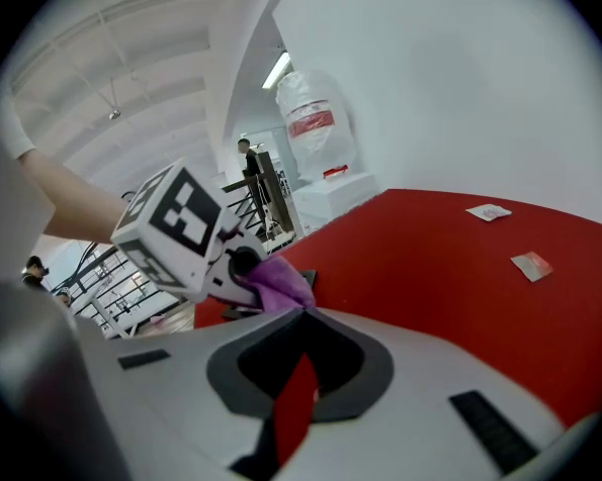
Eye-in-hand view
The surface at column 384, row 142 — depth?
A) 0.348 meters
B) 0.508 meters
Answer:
B) 0.508 meters
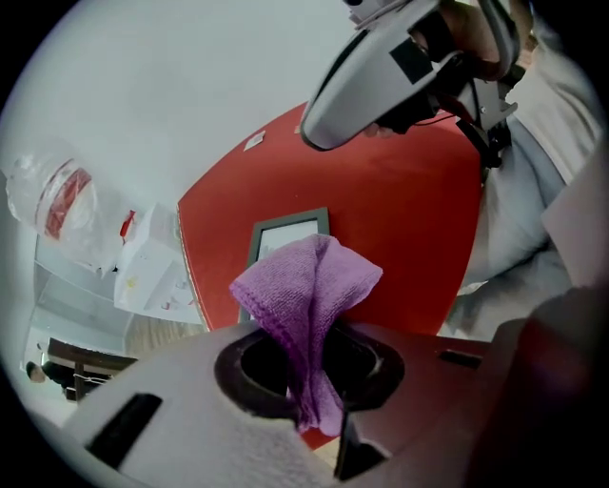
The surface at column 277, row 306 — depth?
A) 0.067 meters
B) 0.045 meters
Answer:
A) 0.067 meters
